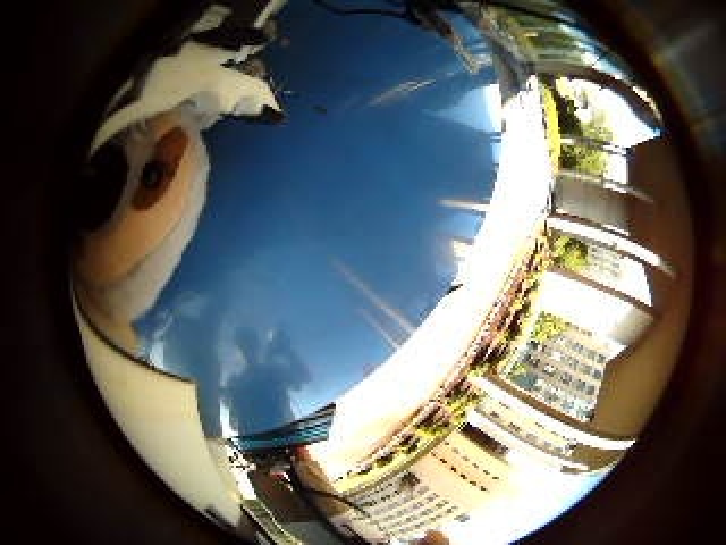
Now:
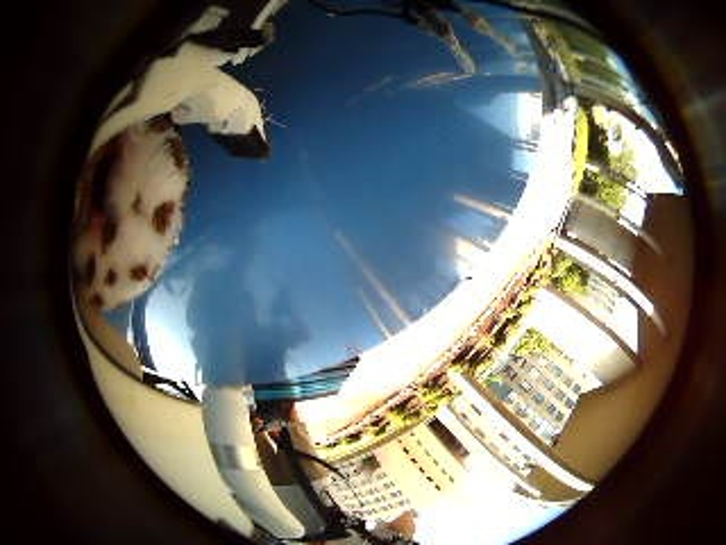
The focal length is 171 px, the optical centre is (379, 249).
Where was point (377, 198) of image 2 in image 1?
[226, 224]
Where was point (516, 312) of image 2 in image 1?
[524, 301]
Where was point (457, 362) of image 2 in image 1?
[475, 364]
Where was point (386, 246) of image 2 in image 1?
[272, 287]
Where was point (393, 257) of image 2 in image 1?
[293, 300]
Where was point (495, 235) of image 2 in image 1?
[472, 230]
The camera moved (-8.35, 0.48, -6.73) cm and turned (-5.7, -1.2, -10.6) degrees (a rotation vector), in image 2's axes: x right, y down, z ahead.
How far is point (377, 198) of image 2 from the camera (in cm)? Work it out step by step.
Match in image 1: (226, 224)
Lens distortion: too large to triangulate
Depth by eye ≈ 14.7 cm
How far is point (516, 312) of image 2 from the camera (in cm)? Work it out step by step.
Match in image 1: (524, 301)
Lens distortion: too large to triangulate
Depth by eye ≈ 459.1 cm
